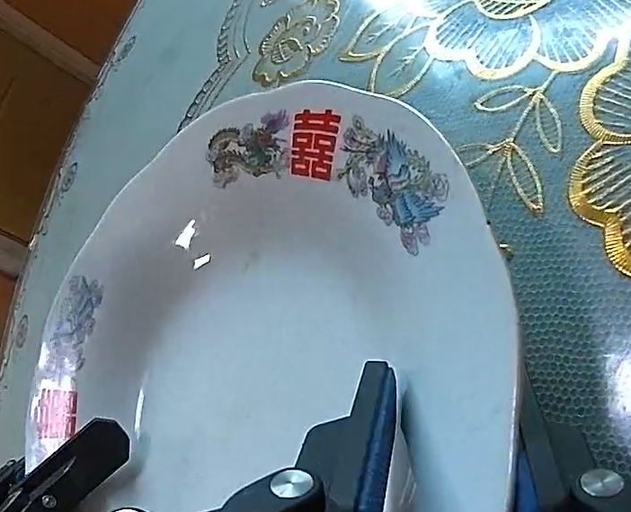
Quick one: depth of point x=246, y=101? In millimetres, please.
Point x=246, y=101 sits 184 millimetres from the camera.
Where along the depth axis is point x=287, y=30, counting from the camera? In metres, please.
Measured from the camera, point x=287, y=30 is 0.267 metres away.
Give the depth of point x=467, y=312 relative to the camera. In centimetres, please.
The estimated depth of point x=467, y=312 from the camera is 10.6 centimetres.
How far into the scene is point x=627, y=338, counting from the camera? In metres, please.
Point x=627, y=338 has a depth from the camera of 0.113 metres.
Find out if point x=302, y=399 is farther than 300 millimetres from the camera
no
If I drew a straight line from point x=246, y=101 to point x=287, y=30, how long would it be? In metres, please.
Between point x=246, y=101 and point x=287, y=30, the distance is 0.104 metres.
